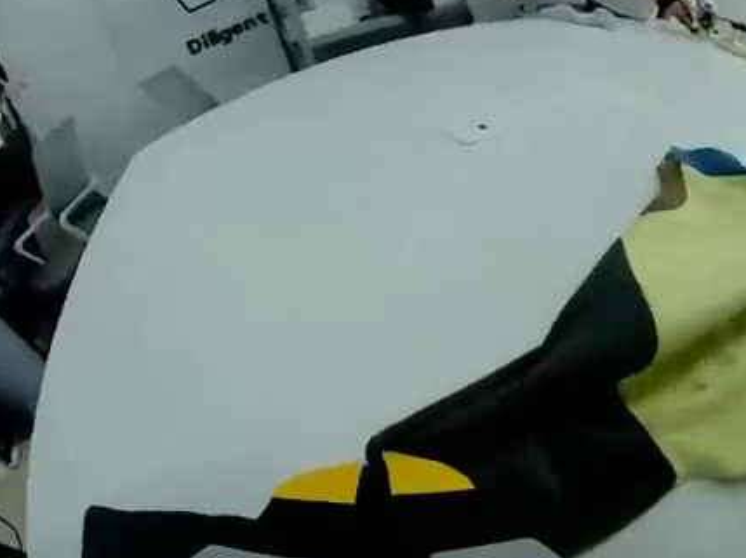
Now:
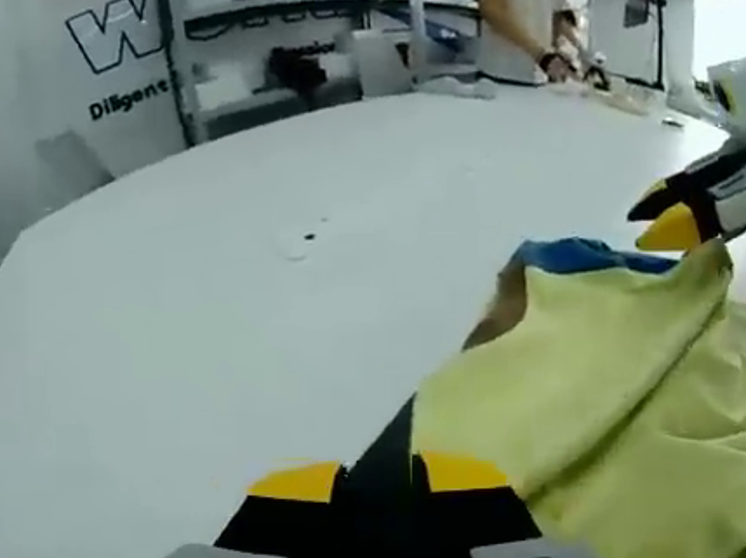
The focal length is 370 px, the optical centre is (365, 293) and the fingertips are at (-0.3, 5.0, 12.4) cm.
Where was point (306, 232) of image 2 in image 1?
[476, 122]
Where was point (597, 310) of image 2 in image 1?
[742, 207]
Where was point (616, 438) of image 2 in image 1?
out of view
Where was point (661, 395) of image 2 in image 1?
out of view
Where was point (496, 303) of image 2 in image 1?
[660, 189]
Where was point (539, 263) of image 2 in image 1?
[691, 163]
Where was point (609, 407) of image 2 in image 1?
out of view
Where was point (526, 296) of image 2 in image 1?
[684, 185]
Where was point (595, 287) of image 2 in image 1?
[737, 189]
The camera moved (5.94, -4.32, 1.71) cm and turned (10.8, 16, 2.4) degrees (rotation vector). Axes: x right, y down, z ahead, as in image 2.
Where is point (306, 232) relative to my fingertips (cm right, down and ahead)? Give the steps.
Match in image 1: (476, 122)
Lens distortion: too large to triangulate
Depth ≈ 34.7 cm
Right of the camera ≈ -5.6 cm
Down from the camera ≈ -5.9 cm
Offset = (right, down, depth) - fingertips = (-5.6, -5.9, 34.7) - (-0.3, 5.0, 12.4) = (-5.3, -10.9, 22.3) cm
If I closed now, would that point be between the fingertips? no
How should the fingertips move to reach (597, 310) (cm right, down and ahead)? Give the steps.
Match in image 1: (742, 207)
Lens distortion: too large to triangulate
Depth ≈ 20.5 cm
Right of the camera ≈ 15.0 cm
Down from the camera ≈ 1.1 cm
Offset = (right, down, depth) - fingertips = (15.0, 1.1, 20.5) - (-0.3, 5.0, 12.4) = (15.3, -3.9, 8.1) cm
If I closed now, would that point be between the fingertips? no
